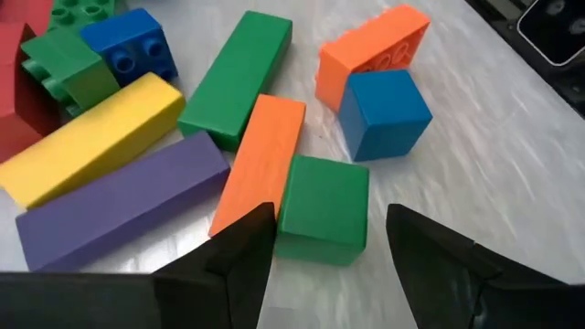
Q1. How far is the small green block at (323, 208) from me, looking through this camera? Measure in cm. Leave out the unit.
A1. 10.1

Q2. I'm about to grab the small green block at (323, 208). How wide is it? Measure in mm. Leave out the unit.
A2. 30

